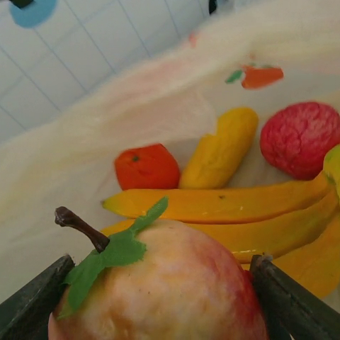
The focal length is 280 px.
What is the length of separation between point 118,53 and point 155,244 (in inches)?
21.79

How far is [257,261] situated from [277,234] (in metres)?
0.13

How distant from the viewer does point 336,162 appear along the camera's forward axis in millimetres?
175

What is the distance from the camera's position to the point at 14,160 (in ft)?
1.48

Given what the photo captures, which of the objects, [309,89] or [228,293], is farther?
[309,89]

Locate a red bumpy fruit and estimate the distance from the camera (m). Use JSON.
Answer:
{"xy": [302, 138], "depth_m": 0.240}

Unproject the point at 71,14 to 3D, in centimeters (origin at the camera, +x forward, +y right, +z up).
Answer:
(47.4, -17.3, 27.3)

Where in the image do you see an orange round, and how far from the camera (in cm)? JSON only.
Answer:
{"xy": [146, 166], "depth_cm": 29.8}

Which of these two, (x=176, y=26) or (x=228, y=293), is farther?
(x=176, y=26)

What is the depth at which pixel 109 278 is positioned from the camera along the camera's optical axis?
0.07 m

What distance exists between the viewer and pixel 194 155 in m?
0.31

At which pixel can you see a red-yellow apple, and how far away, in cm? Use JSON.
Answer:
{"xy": [175, 291], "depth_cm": 6.5}

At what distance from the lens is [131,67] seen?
23.01 inches

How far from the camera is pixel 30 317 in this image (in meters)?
0.06

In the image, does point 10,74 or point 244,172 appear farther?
point 10,74

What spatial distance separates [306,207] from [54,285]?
0.611 ft

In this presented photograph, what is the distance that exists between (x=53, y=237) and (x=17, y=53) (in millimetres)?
315

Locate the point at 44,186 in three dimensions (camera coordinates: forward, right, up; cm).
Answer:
(44.4, -20.7, -2.6)

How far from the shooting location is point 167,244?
74 millimetres

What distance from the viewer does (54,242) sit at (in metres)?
0.37
